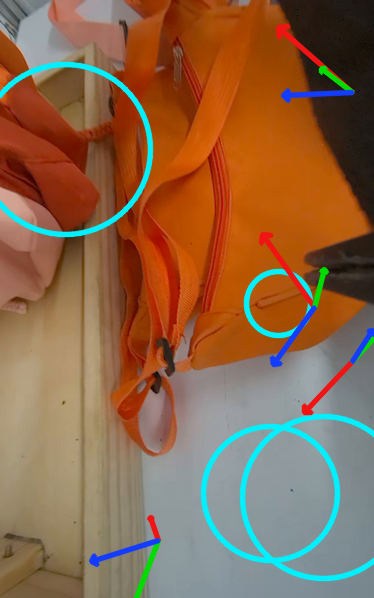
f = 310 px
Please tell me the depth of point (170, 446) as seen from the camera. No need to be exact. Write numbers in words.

two hundred fifty-five millimetres

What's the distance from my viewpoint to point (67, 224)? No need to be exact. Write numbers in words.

two hundred forty-seven millimetres

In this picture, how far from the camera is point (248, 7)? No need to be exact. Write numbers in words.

two hundred twenty-two millimetres

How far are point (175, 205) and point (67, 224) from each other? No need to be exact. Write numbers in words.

eighty-eight millimetres

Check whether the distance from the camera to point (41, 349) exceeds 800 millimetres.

no

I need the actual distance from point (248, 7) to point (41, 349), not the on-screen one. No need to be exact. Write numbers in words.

three hundred fifty-seven millimetres

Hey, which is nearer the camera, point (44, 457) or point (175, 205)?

point (175, 205)

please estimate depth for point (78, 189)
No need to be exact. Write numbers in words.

two hundred twenty-two millimetres

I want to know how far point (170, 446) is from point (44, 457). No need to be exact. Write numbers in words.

one hundred twenty-eight millimetres

